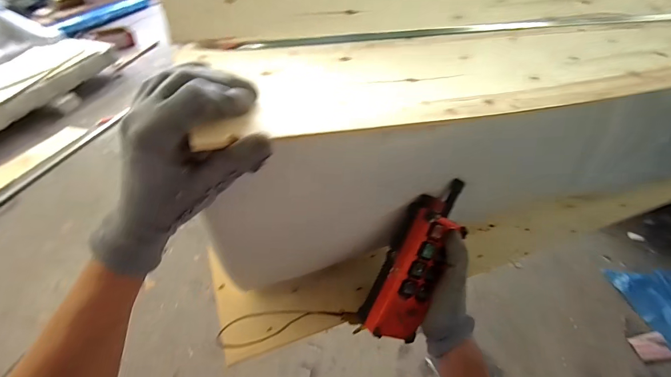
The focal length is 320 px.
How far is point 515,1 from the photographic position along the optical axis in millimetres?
540

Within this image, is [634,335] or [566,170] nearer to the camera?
[566,170]

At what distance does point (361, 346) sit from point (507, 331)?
740mm

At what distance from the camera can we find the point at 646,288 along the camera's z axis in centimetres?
190.4

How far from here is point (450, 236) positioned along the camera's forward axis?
14.78 inches

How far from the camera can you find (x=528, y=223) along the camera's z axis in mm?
606

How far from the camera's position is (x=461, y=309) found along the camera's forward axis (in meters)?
0.365

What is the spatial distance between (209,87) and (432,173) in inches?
10.68

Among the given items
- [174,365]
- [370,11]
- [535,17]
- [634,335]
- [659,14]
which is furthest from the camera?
[634,335]

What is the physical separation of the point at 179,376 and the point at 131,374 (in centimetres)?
21.8

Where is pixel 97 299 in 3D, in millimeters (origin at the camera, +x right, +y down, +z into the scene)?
(-178, 83, 241)

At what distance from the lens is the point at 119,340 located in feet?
0.885

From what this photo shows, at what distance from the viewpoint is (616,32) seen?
530 mm

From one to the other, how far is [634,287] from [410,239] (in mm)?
2389

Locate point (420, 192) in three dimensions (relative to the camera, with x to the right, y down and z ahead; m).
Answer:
(0.104, 0.005, 0.391)

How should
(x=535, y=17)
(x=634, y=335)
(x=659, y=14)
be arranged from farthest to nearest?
(x=634, y=335) → (x=659, y=14) → (x=535, y=17)

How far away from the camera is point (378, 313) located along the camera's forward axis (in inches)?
14.80

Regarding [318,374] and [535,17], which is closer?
[535,17]

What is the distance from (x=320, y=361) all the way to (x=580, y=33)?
1.527 metres

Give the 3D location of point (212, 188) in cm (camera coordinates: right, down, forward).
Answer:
(-8.3, 0.0, 21.8)

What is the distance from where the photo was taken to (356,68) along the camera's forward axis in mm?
348

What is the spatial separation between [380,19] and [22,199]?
2610mm

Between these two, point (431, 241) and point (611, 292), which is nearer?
point (431, 241)
